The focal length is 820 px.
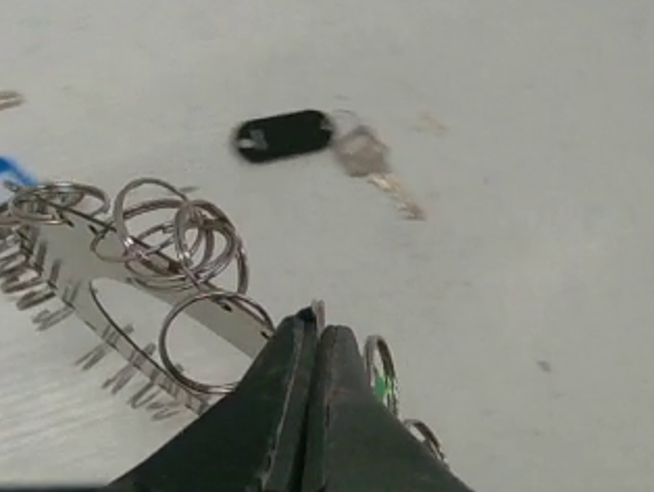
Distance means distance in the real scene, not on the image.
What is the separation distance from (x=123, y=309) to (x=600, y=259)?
22.7 centimetres

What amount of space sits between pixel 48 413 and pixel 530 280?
0.730 feet

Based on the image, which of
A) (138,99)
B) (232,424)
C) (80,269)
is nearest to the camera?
(232,424)

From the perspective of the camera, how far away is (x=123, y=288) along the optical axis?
13.73 inches

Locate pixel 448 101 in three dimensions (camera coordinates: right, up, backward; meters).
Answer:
(0.061, 0.072, -0.406)

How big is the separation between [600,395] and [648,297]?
5.7cm

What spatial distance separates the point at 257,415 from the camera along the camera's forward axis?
0.098m

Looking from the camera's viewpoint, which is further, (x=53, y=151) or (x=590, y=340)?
(x=590, y=340)

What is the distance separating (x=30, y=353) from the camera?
334 millimetres

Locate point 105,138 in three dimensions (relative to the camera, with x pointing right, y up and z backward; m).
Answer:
(-0.098, 0.047, -0.365)

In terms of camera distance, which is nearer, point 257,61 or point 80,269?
point 80,269

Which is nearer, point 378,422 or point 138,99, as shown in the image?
point 378,422

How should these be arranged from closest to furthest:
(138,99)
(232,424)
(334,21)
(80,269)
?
(232,424)
(80,269)
(138,99)
(334,21)

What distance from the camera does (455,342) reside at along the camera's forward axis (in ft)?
1.223

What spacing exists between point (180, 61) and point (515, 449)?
0.234 m

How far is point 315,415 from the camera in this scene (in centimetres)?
9.9

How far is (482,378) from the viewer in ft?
1.217

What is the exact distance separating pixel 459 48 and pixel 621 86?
92 millimetres

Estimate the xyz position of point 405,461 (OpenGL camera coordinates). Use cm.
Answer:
(0.8, -2.2, -8.5)

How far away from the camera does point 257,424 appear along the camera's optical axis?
0.315 ft

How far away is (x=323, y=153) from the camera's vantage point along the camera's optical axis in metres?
0.385

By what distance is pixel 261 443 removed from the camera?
0.296ft
